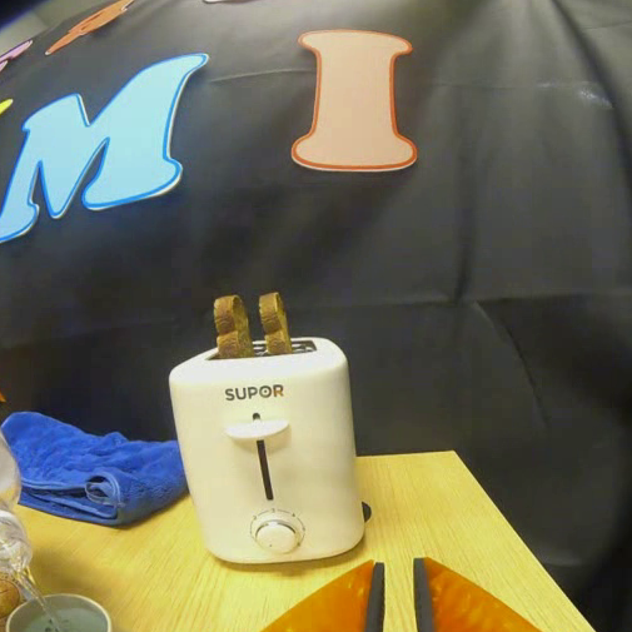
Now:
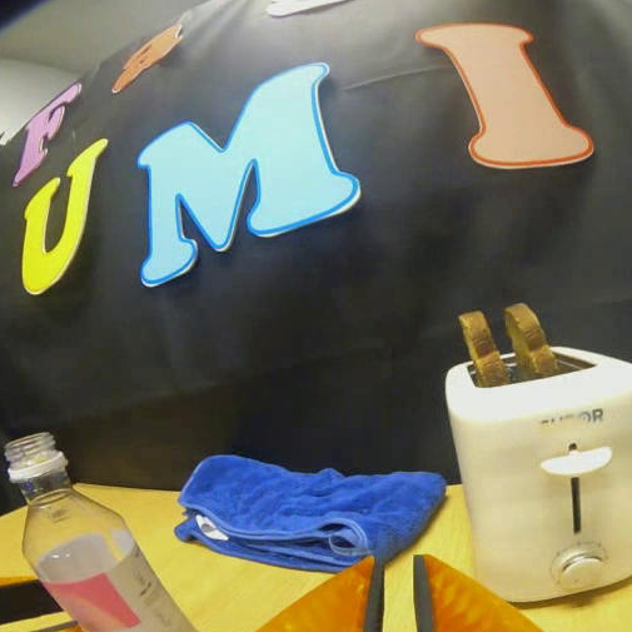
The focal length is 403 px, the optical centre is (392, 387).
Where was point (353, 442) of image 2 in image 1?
[135, 410]
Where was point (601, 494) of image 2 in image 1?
[289, 466]
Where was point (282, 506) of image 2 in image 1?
[67, 462]
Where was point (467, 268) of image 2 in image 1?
[261, 258]
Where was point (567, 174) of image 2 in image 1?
[382, 181]
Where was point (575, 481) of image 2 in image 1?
[261, 449]
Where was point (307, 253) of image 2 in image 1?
[126, 229]
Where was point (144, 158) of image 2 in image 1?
[29, 122]
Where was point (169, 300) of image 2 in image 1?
[5, 260]
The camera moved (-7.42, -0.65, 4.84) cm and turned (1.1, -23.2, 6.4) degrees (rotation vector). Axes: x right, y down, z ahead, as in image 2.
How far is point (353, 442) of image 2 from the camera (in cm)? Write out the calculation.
In image 1: (135, 410)
Lens distortion: too large to triangulate
Depth by eye ≈ 47.7 cm
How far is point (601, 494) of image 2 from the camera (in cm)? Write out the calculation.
In image 1: (289, 466)
Lens distortion: too large to triangulate
Depth by eye ≈ 19.8 cm
